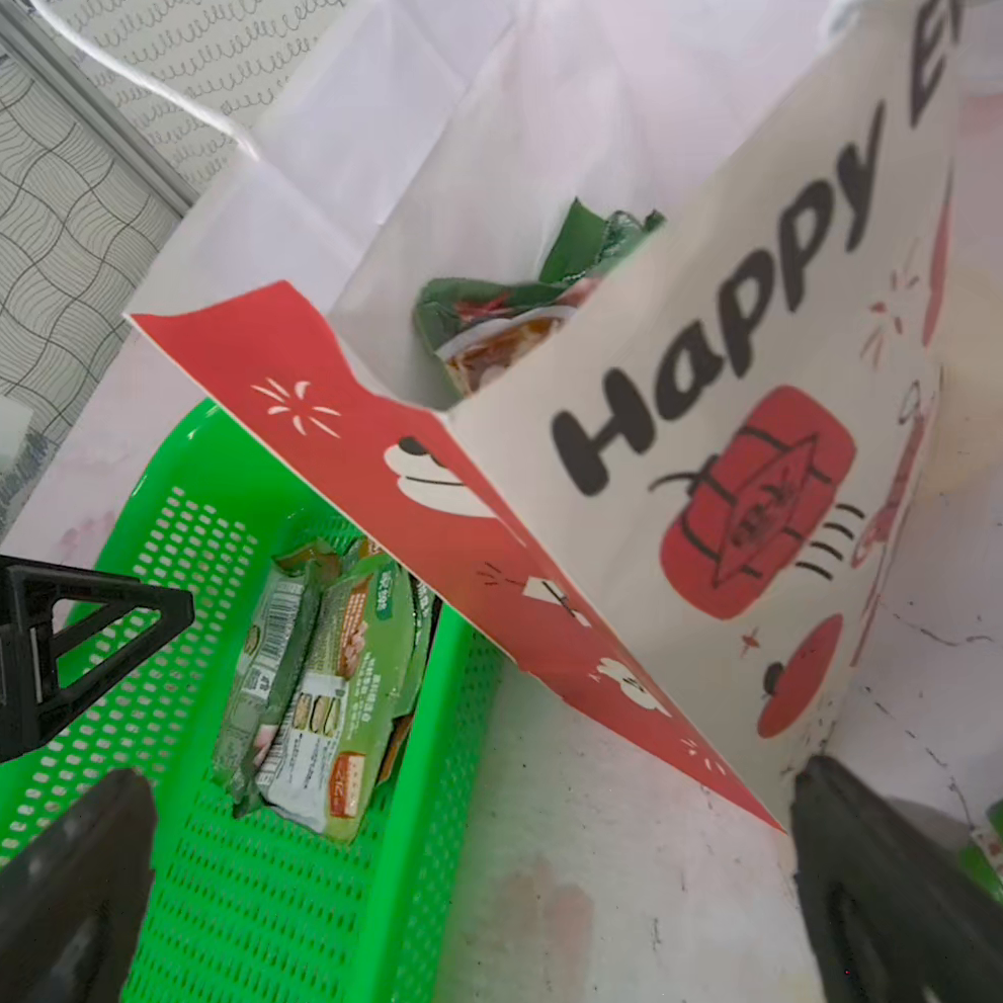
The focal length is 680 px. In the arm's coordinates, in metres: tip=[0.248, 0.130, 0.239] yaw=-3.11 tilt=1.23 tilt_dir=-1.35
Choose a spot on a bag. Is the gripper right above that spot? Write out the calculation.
Bag: pixel (650, 505)
Going straight down, the gripper lands at: (756, 955)
Error right in the picture ~ 0.033 m (measured parallel to the ground, though from here the point appears left of the landing spot)
Error up in the picture ~ 0.035 m
Picture right, in the arm's axes = (cos(yaw), sin(yaw)) = (cos(-3.11), sin(-3.11)) = (-1.000, -0.032)
Picture up, in the arm's axes = (-sin(yaw), cos(yaw)) = (0.032, -1.000)
Move = error right * picture right + error up * picture up = 0.033 * (-1.000, -0.032) + 0.035 * (0.032, -1.000) = (-0.032, -0.036) m
Goal = tip + move = (0.248, 0.130) + (-0.032, -0.036) = (0.216, 0.094) m
Distance to move = sqrt((-0.032)**2 + (-0.036)**2) = 0.048 m
Lined up (within 0.02 m)? 0.048 >= 0.02, so no
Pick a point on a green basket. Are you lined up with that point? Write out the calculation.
Green basket: pixel (293, 931)
Going straight down, the gripper lands at: (756, 955)
Error right in the picture ~ -0.214 m
Error up in the picture ~ 0.016 m
Picture right, in the arm's axes = (cos(yaw), sin(yaw)) = (cos(-3.11), sin(-3.11)) = (-1.000, -0.032)
Picture up, in the arm's axes = (-sin(yaw), cos(yaw)) = (0.032, -1.000)
Move = error right * picture right + error up * picture up = -0.214 * (-1.000, -0.032) + 0.016 * (0.032, -1.000) = (0.215, -0.009) m
Goal = tip + move = (0.248, 0.130) + (0.215, -0.009) = (0.463, 0.121) m
Distance to move = sqrt(0.215**2 + (-0.009)**2) = 0.215 m
Lined up (within 0.02 m)? 0.215 >= 0.02, so no
